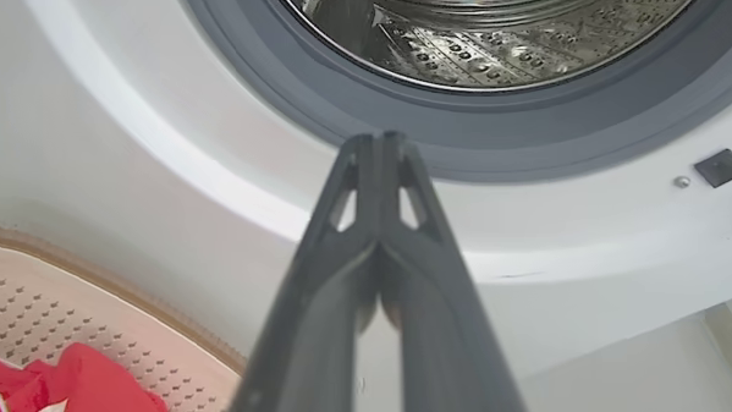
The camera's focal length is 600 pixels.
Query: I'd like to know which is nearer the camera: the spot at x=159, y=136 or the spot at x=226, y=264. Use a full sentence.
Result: Looking at the spot at x=159, y=136 and the spot at x=226, y=264, what sits nearer the lens is the spot at x=159, y=136.
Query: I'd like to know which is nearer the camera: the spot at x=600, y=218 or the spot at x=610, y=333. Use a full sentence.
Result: Looking at the spot at x=600, y=218 and the spot at x=610, y=333, what sits nearer the lens is the spot at x=600, y=218.
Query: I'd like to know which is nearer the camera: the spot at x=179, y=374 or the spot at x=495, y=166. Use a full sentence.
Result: Looking at the spot at x=179, y=374 and the spot at x=495, y=166, what sits nearer the lens is the spot at x=495, y=166.
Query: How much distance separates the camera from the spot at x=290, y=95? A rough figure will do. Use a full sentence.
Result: The distance between the camera and the spot at x=290, y=95 comes out to 37 cm.
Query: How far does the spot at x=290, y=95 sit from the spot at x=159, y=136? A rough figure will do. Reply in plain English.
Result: Straight-line distance, the spot at x=159, y=136 to the spot at x=290, y=95: 10 cm.
